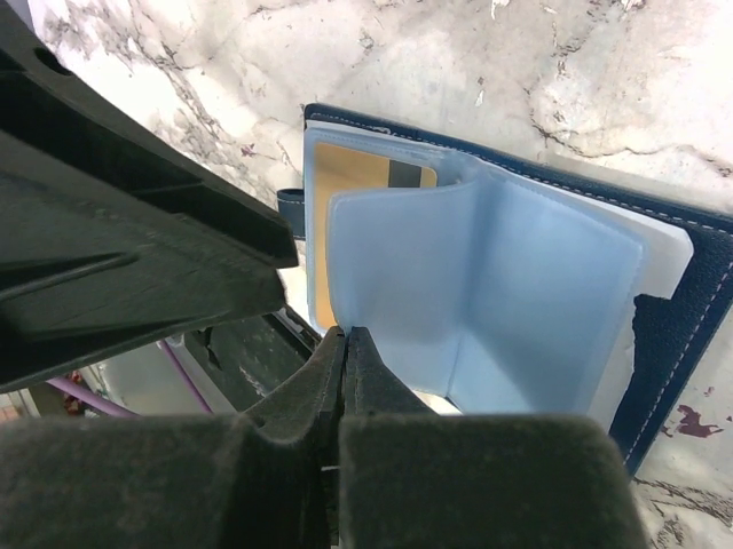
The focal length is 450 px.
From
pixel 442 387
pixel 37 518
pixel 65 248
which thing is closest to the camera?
pixel 37 518

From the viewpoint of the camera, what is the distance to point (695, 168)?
0.347 feet

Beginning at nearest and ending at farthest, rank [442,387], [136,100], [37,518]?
[37,518]
[442,387]
[136,100]

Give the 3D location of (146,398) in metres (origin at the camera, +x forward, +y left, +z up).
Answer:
(0.613, 0.308, -0.166)

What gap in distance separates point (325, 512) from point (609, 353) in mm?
83

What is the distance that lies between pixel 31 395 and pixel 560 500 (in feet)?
9.397

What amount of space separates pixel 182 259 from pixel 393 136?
0.284 feet

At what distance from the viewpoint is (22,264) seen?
0.103 metres

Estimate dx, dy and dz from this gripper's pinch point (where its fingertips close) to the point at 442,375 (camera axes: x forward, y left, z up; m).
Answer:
(0.023, -0.034, -0.018)

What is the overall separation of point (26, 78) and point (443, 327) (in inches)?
5.42

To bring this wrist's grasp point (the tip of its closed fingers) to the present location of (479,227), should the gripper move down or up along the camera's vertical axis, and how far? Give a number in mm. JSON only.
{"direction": "up", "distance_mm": 35}

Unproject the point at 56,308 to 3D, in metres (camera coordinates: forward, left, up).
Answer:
(0.110, 0.078, -0.008)

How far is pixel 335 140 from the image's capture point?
0.164 meters

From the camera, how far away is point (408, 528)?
0.029 meters

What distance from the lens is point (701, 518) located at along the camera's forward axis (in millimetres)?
133

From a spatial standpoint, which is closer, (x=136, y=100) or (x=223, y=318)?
(x=223, y=318)

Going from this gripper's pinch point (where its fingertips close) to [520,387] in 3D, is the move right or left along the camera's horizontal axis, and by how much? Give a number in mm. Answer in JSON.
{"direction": "right", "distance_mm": 53}

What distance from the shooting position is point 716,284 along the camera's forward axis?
0.109 meters

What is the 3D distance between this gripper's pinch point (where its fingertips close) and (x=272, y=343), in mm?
163

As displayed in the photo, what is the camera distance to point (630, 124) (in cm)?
11.2

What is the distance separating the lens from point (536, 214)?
123 mm

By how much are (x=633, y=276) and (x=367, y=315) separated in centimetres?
7.4

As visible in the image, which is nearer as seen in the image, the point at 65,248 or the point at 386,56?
the point at 65,248

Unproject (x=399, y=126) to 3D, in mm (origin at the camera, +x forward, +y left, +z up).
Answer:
(162, -10, 55)

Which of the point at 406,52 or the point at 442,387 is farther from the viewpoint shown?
the point at 442,387

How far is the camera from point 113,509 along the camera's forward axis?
3.0cm

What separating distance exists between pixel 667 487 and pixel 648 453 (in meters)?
0.012
